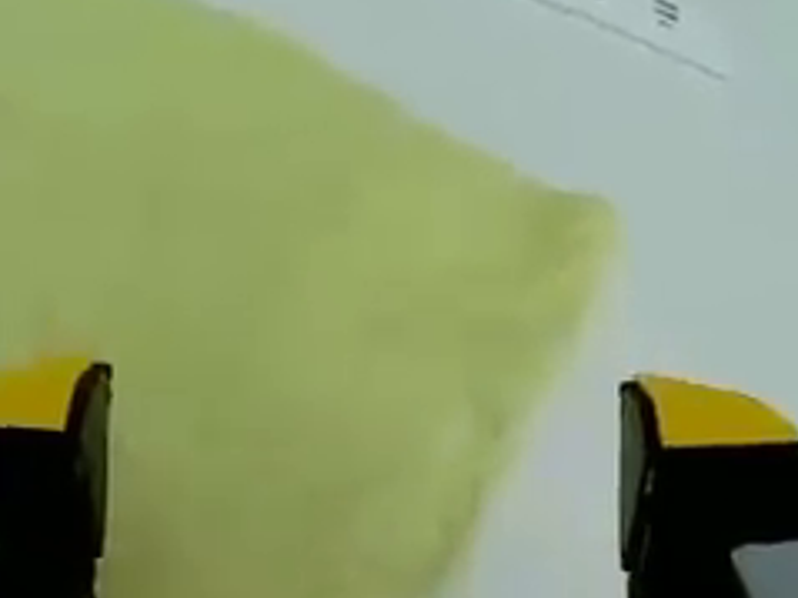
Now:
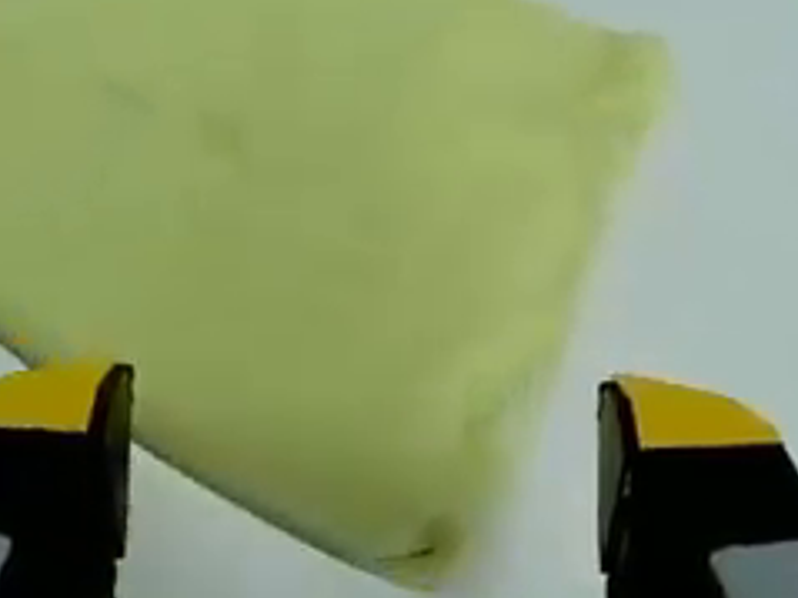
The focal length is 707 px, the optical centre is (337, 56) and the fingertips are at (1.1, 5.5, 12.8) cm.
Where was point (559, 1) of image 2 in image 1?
[497, 148]
